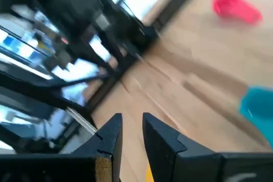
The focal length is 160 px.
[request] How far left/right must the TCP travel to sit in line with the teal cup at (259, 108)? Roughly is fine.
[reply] Estimate: 27 cm right.
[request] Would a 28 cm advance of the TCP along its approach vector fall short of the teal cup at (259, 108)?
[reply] No.
